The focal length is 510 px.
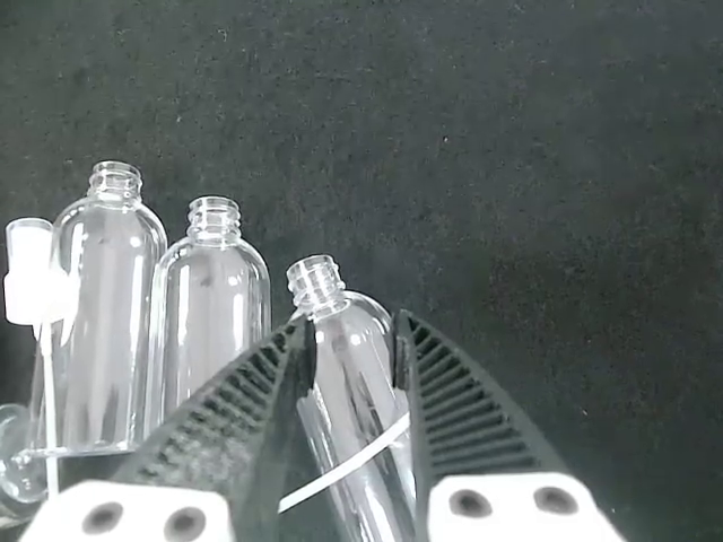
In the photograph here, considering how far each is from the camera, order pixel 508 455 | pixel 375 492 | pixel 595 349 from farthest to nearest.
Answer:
pixel 595 349
pixel 375 492
pixel 508 455

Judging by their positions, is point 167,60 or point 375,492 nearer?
point 375,492

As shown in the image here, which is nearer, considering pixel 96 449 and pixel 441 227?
pixel 96 449

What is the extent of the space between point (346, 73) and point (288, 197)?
2.44 inches

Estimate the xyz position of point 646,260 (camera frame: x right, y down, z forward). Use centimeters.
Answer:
(10.8, -0.2, 19.0)

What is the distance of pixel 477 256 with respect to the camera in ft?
0.642

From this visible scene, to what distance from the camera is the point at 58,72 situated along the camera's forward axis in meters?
0.242

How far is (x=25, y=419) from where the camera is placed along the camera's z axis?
0.192 metres

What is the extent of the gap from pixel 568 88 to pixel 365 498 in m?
0.176

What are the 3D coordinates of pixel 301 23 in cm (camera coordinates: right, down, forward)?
(-2.4, -11.1, 23.4)

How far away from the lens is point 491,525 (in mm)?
73

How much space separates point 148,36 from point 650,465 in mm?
272

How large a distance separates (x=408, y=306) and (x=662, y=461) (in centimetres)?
9.9

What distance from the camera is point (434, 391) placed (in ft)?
0.344

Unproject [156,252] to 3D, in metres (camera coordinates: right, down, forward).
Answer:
(-0.072, -0.005, 0.187)

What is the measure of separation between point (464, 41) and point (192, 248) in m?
0.146

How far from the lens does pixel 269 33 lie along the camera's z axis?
0.770 ft

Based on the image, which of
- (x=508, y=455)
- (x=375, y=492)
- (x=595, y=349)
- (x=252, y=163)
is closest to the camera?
(x=508, y=455)

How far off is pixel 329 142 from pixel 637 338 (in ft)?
0.458

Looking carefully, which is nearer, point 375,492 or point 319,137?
point 375,492

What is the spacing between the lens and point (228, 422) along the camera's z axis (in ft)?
0.324

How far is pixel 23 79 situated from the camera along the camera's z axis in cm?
24.4

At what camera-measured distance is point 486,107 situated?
21.3 cm
